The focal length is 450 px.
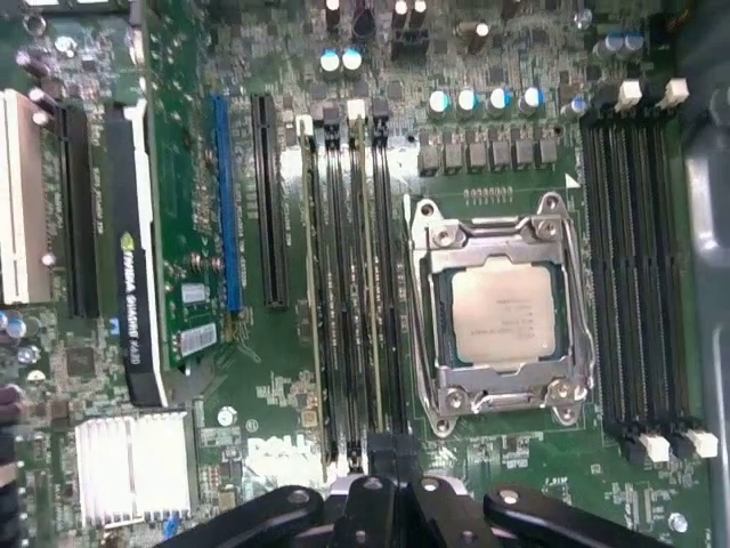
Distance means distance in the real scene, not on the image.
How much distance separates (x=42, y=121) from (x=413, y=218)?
0.158 metres

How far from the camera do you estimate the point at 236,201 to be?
0.196m

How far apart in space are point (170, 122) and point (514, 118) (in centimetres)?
14.3

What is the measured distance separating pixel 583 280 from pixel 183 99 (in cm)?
17.6

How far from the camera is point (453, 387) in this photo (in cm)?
19.3

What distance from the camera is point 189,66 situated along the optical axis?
157mm

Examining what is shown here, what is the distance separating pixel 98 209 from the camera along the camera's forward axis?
0.638ft

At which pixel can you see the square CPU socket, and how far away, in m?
(501, 309), 0.192 m

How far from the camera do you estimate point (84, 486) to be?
0.180 m

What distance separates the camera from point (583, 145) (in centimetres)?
20.0

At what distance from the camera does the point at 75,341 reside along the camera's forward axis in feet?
0.634

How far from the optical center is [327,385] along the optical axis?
0.636 feet

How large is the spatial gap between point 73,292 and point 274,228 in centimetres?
8.7

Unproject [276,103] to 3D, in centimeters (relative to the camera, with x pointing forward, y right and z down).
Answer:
(19.8, -3.8, -7.8)

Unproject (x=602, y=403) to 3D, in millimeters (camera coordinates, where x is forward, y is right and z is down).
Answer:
(199, 106, 54)
